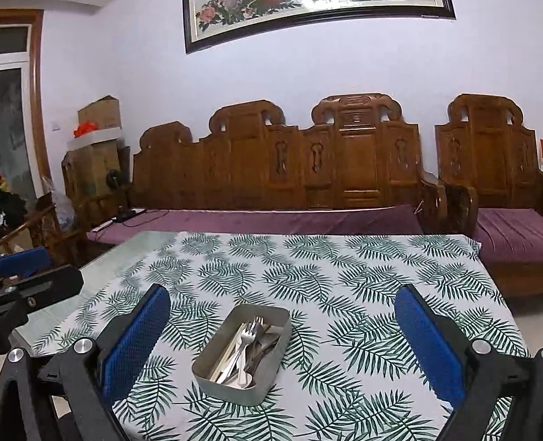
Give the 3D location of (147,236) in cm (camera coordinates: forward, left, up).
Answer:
(117.4, 56.6, -7.7)

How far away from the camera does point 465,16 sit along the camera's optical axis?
0.995m

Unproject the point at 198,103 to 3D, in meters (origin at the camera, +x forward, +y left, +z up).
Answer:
(1.815, 0.532, 0.828)

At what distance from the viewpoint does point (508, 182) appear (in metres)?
1.152

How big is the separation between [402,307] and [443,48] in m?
1.728

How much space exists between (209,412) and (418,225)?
116.7 cm

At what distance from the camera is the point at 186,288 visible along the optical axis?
0.744 meters

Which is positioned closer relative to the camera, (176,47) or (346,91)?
(346,91)

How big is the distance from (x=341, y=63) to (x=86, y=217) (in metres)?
1.993

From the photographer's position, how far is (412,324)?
9.6 cm

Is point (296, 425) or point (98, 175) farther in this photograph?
point (98, 175)

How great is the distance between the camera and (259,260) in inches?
33.79

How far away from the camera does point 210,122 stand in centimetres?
179.7

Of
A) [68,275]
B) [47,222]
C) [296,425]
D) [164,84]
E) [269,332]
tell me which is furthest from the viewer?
[164,84]

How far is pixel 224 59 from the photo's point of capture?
1.636 metres

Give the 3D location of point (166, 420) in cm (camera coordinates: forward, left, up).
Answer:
(34.5, 17.5, -32.8)

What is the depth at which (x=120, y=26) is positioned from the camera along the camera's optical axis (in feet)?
5.879

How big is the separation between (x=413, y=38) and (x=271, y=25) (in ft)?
2.892

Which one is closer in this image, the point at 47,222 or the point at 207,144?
the point at 47,222

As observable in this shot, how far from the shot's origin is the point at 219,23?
1.537 meters

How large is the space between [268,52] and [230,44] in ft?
0.938

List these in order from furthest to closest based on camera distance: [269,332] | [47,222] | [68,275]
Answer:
[47,222] → [269,332] → [68,275]

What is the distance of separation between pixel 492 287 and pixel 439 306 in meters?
0.176
